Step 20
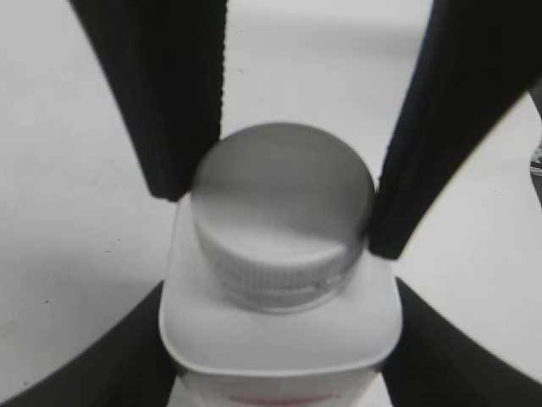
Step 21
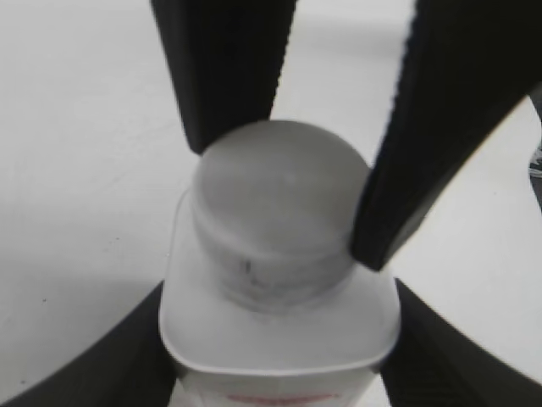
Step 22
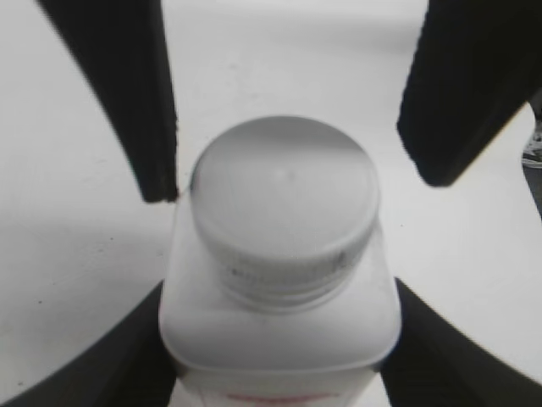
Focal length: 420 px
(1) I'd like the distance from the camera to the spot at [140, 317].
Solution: 10 centimetres
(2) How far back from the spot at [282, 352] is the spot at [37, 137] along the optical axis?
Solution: 14 centimetres
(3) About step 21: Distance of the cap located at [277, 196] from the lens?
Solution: 8 centimetres
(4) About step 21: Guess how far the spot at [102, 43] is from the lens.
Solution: 28 centimetres
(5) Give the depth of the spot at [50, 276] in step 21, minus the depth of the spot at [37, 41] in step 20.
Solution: -10 centimetres
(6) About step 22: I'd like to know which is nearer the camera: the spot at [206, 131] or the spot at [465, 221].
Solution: the spot at [465, 221]
